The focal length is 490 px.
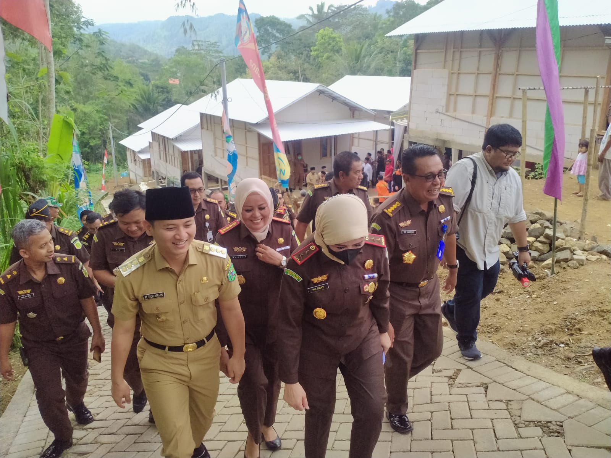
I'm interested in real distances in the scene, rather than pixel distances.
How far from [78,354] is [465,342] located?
3153 mm

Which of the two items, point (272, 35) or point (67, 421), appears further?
point (272, 35)

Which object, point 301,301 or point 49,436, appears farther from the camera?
point 49,436

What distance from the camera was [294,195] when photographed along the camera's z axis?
60.4 feet

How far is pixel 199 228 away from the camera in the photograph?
4.89m

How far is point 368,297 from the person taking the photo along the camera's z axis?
2.79 meters

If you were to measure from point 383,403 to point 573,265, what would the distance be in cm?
411

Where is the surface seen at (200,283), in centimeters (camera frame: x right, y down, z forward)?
(-60, 31, 277)

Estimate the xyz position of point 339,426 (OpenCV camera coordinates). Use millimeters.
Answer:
(248, 1435, 3543)

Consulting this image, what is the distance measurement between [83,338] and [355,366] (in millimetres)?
2151

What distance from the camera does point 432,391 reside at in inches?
151

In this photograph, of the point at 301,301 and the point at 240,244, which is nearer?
the point at 301,301

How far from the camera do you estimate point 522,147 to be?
5.71m

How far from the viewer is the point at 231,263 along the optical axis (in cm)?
300

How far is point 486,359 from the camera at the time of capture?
165 inches

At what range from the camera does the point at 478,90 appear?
48.1 feet

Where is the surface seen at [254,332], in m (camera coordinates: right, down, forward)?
(-0.34, 0.69, 3.25)

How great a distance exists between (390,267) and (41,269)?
2454 millimetres

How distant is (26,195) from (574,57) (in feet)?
40.9

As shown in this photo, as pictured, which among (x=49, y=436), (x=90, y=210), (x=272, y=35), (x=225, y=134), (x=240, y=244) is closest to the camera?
(x=240, y=244)

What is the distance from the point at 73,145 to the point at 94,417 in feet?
24.7

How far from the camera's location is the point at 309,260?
8.70ft

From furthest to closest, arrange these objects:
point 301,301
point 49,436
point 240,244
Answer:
point 49,436
point 240,244
point 301,301
